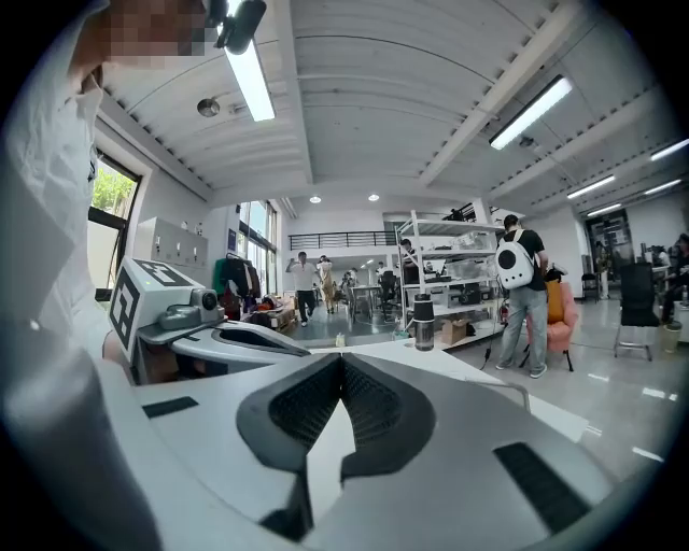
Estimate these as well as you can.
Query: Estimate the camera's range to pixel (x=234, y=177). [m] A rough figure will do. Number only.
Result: 2.2
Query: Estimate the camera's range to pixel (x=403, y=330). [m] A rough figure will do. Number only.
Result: 2.5
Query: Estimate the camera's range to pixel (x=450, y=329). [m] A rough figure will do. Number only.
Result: 1.8
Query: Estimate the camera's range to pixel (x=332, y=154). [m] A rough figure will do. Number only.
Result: 2.0
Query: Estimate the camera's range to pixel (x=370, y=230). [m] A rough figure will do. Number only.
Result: 5.6
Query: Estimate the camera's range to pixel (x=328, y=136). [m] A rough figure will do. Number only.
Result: 1.7
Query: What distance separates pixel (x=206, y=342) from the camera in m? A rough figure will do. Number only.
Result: 0.1
